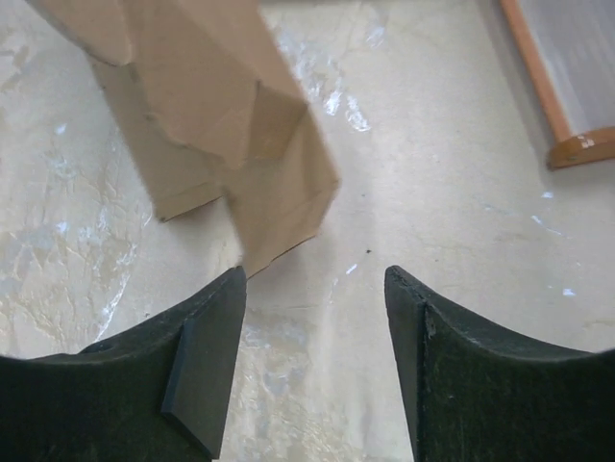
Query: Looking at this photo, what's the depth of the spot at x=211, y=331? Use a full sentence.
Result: In this image, the depth of the spot at x=211, y=331 is roughly 10.9 cm.
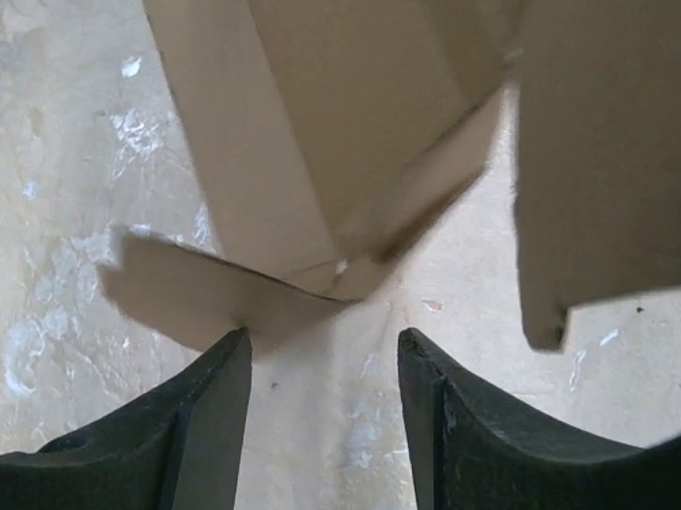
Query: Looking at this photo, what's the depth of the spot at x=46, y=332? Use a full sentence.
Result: In this image, the depth of the spot at x=46, y=332 is roughly 22.1 cm.
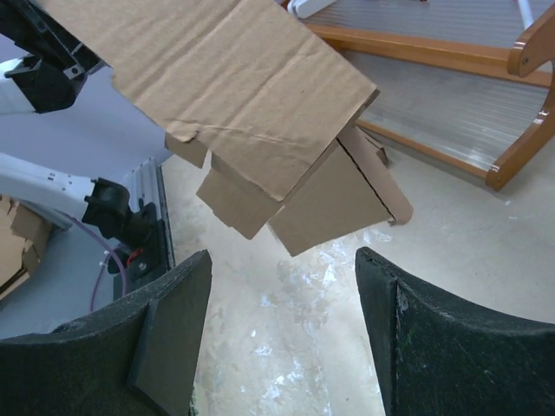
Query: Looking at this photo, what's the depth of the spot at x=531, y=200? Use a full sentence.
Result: In this image, the depth of the spot at x=531, y=200 is roughly 39.3 cm.
